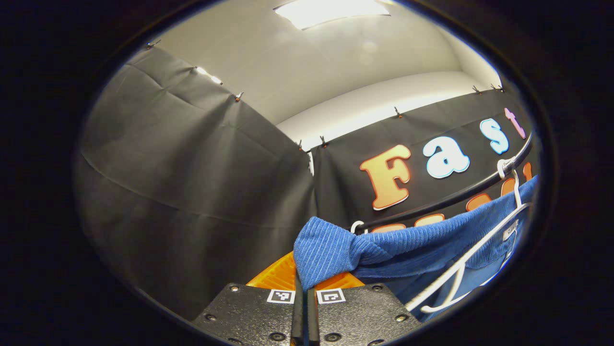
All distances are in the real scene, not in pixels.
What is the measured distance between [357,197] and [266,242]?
45.6 cm

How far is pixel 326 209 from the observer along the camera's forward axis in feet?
2.511

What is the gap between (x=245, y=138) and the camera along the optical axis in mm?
633

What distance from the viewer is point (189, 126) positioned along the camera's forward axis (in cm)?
40.6

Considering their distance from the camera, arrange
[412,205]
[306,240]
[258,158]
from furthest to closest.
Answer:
[258,158], [412,205], [306,240]

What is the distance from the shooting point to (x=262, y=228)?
1.707ft

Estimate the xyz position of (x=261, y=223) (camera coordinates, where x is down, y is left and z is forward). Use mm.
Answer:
(203, 167, 526)

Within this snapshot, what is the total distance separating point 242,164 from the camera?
0.569 m

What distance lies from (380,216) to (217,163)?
67.7 centimetres

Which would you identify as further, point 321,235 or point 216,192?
point 216,192

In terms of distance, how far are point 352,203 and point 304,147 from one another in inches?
23.83

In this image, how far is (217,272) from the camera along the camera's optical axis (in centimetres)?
30.5

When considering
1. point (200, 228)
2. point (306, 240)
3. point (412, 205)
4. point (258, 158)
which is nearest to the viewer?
point (306, 240)

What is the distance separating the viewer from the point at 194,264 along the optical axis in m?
0.266

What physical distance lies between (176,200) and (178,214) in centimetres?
4.5

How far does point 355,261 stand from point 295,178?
2.417 feet

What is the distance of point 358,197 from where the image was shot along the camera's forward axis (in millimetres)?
683

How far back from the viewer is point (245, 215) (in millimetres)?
490

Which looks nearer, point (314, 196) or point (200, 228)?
point (200, 228)

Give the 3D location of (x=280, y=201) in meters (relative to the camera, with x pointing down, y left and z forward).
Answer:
(0.129, 0.114, 0.662)

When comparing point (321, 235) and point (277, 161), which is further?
point (277, 161)

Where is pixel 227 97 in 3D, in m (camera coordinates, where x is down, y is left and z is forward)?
(-0.442, 0.398, 0.604)

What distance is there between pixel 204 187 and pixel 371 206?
65.4cm
